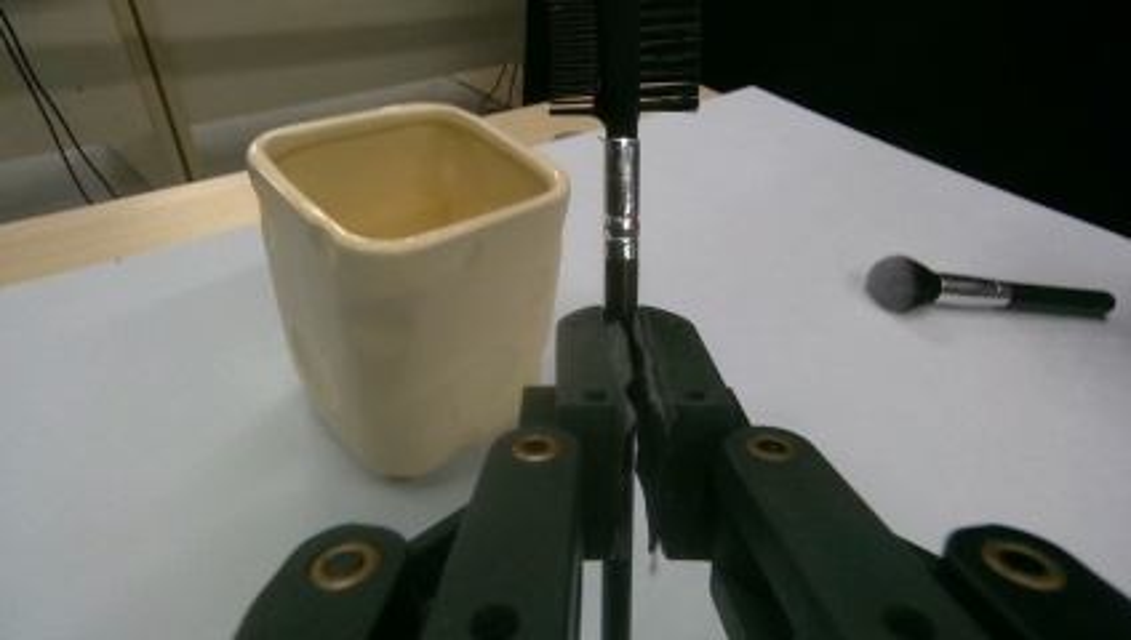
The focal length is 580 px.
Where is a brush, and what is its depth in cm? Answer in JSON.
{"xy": [905, 286], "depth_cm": 33.9}
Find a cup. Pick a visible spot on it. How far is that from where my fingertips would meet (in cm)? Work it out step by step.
Where the fingertips would meet: at (615, 358), depth: about 11.4 cm
Cup: at (414, 206), depth: about 23.6 cm
Ahead = object depth - fingertip depth = 23.6 - 11.4 = 12.2 cm
Right of the fingertips: about -7.1 cm
Down from the fingertips: about -5.4 cm
Total distance = sqrt(ahead^2 + right^2 + down^2) = sqrt(12.2^2 + (-7.1)^2 + (-5.4)^2) = 15.1 cm
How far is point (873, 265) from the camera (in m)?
0.387
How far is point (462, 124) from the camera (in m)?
0.213
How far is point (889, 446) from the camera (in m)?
0.267
